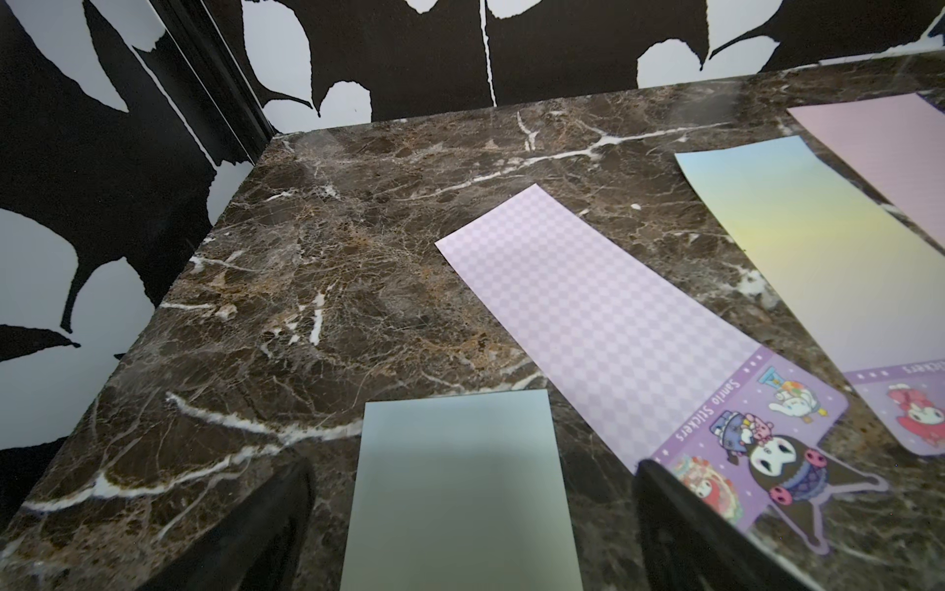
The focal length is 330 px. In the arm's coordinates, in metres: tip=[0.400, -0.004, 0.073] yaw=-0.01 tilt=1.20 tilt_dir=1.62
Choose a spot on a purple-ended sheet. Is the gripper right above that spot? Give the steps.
Purple-ended sheet: at (684, 395)
Where the gripper would land: (484, 515)
Error right in the picture ≈ 0.099 m
Error up in the picture ≈ 0.043 m
Picture right, in the arm's axes = (cos(yaw), sin(yaw)) = (cos(-0.01), sin(-0.01)) = (1.000, -0.010)
Picture up, in the arm's axes = (-sin(yaw), cos(yaw)) = (0.010, 1.000)
Move = error right * picture right + error up * picture up = 0.099 * (1.000, -0.010) + 0.043 * (0.010, 1.000) = (0.099, 0.042) m
Target = tip + move = (0.400, -0.004) + (0.099, 0.042) = (0.499, 0.038) m
Length of the move = sqrt(0.099^2 + 0.042^2) = 0.108 m
Lined up (within 0.02 m)? 0.108 >= 0.02, so no
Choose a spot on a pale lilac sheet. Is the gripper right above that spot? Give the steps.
Pale lilac sheet: at (854, 130)
Where the gripper would land: (484, 515)
Error right in the picture ≈ 0.302 m
Error up in the picture ≈ 0.232 m
Picture right, in the arm's axes = (cos(yaw), sin(yaw)) = (cos(-0.01), sin(-0.01)) = (1.000, -0.010)
Picture up, in the arm's axes = (-sin(yaw), cos(yaw)) = (0.010, 1.000)
Move = error right * picture right + error up * picture up = 0.302 * (1.000, -0.010) + 0.232 * (0.010, 1.000) = (0.304, 0.229) m
Target = tip + move = (0.400, -0.004) + (0.304, 0.229) = (0.704, 0.225) m
Length of the move = sqrt(0.304^2 + 0.229^2) = 0.381 m
Lined up (within 0.02 m)? 0.381 >= 0.02, so no
